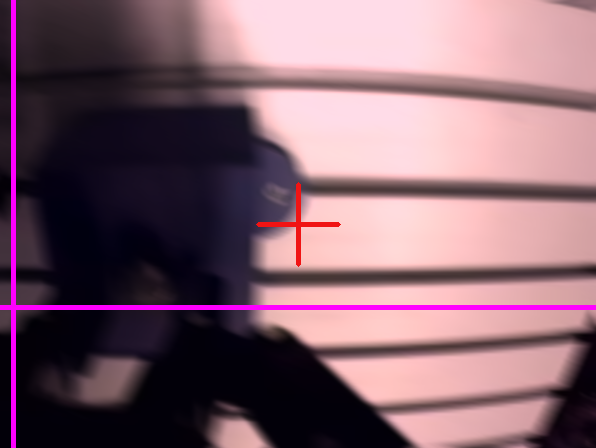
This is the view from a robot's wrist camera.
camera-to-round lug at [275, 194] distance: 23.7cm
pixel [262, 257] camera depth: 26.3cm
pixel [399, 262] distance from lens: 27.3cm
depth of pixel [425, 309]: 29.0cm
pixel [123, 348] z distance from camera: 18.8cm
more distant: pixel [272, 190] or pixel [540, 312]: pixel [540, 312]
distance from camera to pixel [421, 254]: 27.2cm
